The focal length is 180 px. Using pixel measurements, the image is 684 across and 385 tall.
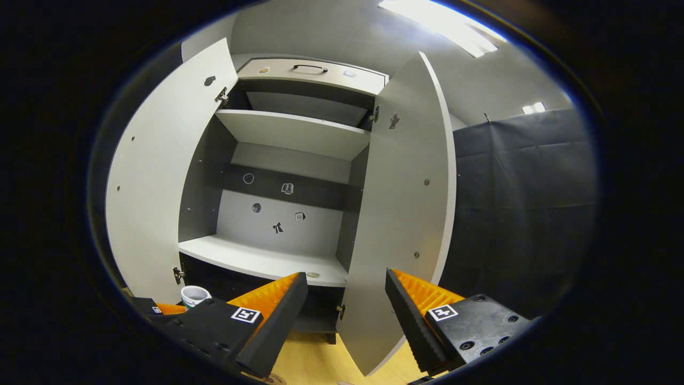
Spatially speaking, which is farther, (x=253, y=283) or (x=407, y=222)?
(x=253, y=283)

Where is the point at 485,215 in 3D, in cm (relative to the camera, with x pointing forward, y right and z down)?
(66.4, 75.5, 11.5)

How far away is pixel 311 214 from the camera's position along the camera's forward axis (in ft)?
1.902

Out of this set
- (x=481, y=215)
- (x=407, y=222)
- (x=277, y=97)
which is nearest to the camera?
(x=407, y=222)

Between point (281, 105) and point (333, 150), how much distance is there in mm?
298

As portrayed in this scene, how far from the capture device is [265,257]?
430 millimetres

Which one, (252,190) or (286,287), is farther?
(252,190)

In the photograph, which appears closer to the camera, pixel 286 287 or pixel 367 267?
pixel 286 287

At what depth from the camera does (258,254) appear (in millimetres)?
441

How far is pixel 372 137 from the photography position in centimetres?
40.2

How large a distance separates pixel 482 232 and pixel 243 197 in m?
1.117

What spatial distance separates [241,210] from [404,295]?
0.588m

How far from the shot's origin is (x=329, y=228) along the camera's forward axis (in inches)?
23.20

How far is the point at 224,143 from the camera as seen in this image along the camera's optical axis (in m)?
0.445

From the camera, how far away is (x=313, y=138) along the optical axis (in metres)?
0.487

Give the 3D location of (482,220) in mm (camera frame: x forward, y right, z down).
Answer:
(673, 745, 144)

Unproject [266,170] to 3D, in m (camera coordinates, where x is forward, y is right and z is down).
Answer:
(0.556, -0.273, -0.107)

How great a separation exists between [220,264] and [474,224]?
1086 mm

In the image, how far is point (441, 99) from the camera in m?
0.170

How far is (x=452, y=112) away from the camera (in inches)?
67.84

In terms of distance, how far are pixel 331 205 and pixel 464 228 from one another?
2.490 feet

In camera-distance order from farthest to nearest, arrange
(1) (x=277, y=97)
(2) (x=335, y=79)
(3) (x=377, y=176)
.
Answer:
(1) (x=277, y=97) > (2) (x=335, y=79) > (3) (x=377, y=176)

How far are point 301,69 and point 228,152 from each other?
0.407 metres
